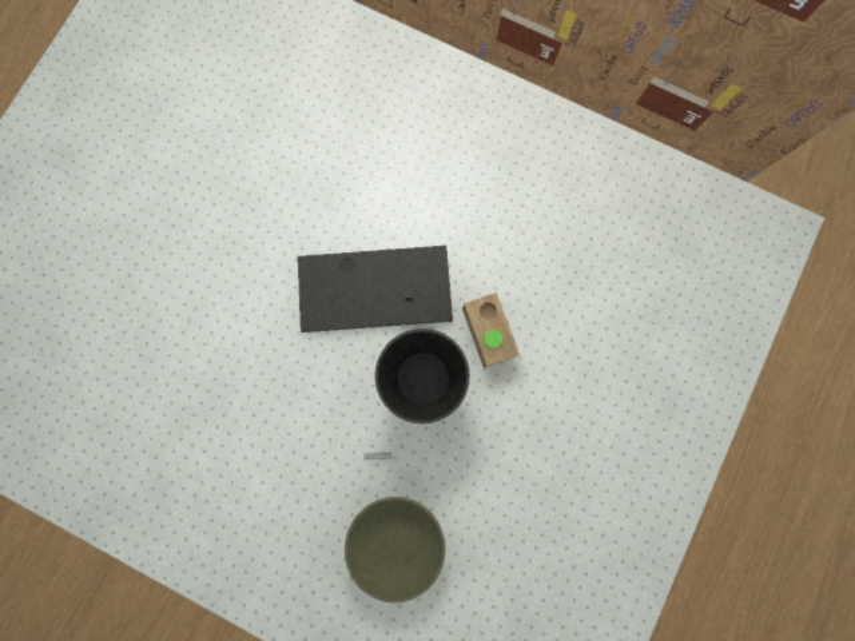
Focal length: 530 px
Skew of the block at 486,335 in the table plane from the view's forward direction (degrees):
19
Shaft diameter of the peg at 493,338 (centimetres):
1.9
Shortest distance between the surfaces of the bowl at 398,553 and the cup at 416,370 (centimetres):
8.6
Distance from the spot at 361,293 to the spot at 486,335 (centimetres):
15.2
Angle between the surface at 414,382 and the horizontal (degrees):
0
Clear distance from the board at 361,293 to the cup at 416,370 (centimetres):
3.0
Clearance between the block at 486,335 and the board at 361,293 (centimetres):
1.2
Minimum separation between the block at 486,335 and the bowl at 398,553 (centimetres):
15.7
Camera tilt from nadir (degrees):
8
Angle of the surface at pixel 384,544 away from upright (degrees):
90
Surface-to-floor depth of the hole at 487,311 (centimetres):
1.0
